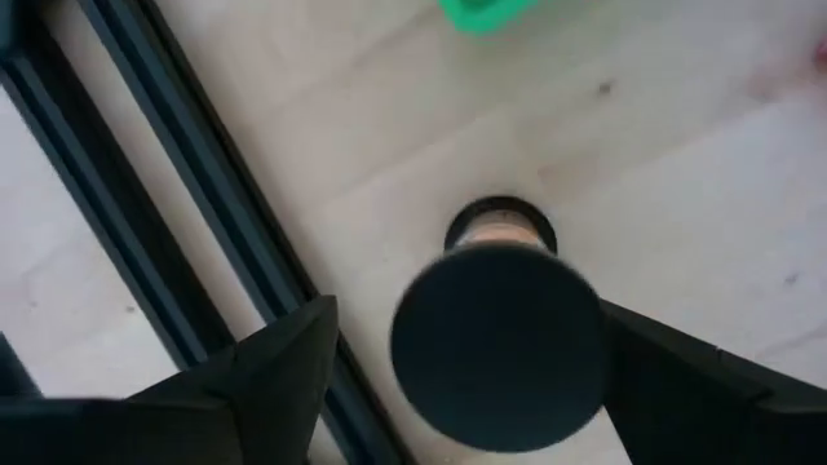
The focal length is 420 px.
The pale waist has a depth from the camera of eight centimetres.
